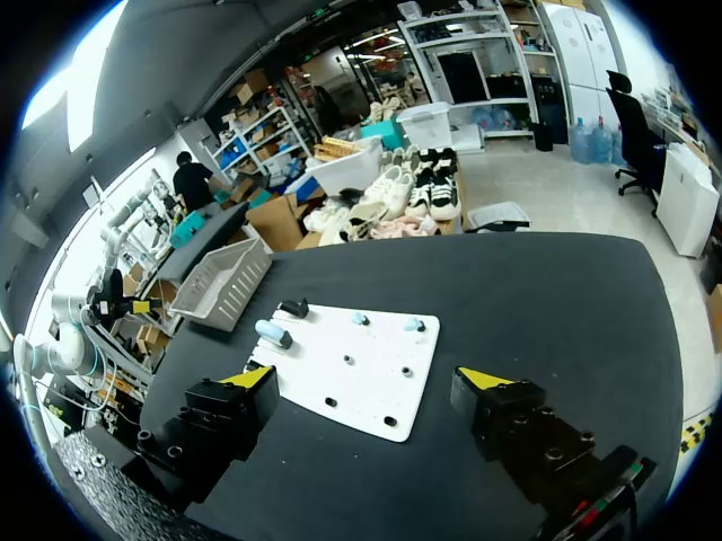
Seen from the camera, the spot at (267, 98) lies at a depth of 2473 mm.
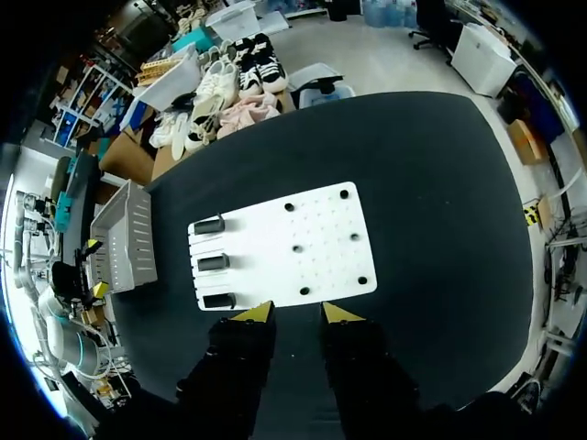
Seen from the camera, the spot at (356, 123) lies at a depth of 285 mm.
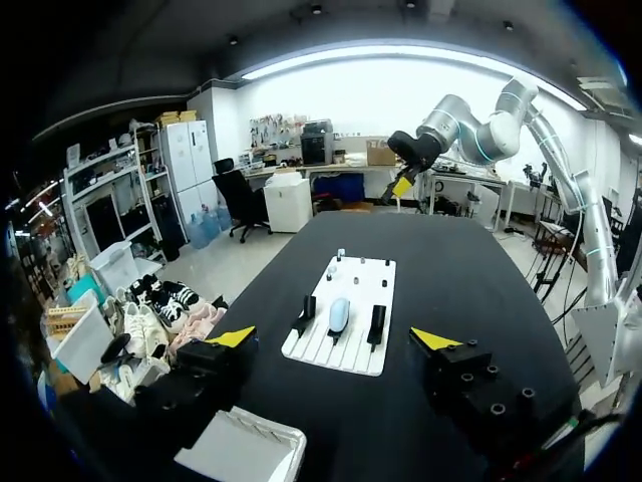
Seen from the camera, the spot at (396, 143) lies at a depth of 405 mm.
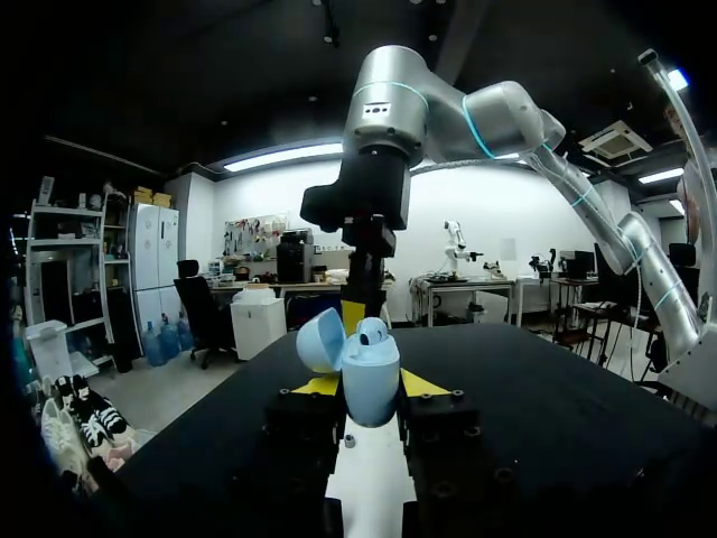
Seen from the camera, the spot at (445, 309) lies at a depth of 3119 mm.
